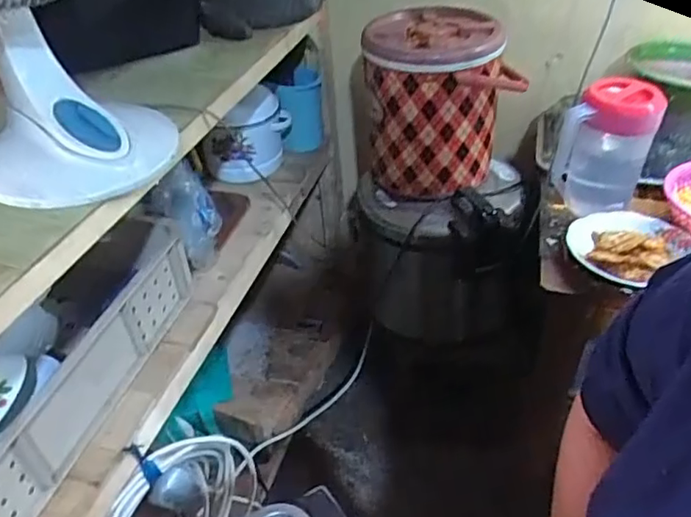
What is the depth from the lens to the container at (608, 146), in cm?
104.1
